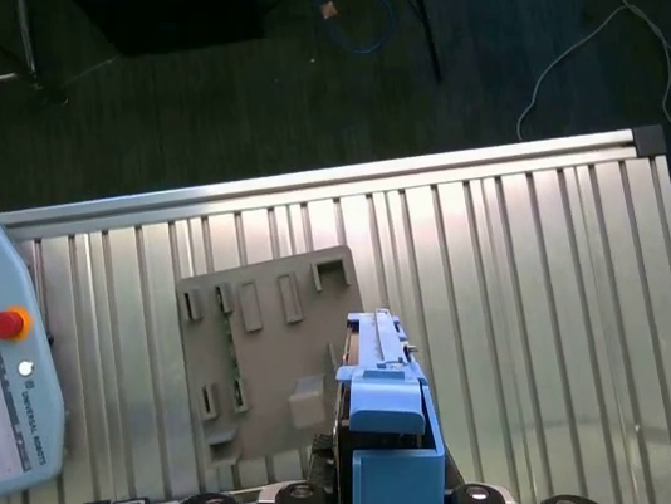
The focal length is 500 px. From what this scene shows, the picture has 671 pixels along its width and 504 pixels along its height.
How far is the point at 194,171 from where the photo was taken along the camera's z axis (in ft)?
4.748

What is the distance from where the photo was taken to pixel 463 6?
150.5 cm

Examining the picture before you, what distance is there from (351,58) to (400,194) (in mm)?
1018

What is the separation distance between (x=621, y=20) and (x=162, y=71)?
4.655 feet

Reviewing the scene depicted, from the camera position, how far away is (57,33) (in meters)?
1.476

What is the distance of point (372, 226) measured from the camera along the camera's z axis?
1.969 ft

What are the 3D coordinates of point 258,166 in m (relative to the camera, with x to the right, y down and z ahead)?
(-0.224, -0.248, 1.451)

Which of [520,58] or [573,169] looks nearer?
[573,169]

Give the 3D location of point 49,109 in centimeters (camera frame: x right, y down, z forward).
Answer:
(-83.2, -41.3, 145.6)

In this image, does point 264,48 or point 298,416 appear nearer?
point 298,416

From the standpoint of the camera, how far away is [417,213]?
60.2cm

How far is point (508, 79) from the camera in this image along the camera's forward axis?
1490mm

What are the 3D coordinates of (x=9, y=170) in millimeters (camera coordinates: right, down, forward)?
(-937, -235, 1441)

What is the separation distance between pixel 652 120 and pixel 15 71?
181.2cm

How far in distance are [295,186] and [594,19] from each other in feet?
4.623

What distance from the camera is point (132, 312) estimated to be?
0.587 meters

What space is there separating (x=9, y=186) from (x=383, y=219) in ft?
4.286

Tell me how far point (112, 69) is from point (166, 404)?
48.44 inches

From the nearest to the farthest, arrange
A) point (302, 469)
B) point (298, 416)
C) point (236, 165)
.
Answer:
point (298, 416) → point (302, 469) → point (236, 165)

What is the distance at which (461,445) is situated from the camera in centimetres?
57.9

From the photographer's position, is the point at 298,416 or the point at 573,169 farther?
the point at 573,169

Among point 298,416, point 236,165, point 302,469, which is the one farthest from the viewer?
point 236,165

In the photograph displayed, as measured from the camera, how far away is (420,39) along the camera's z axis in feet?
4.900
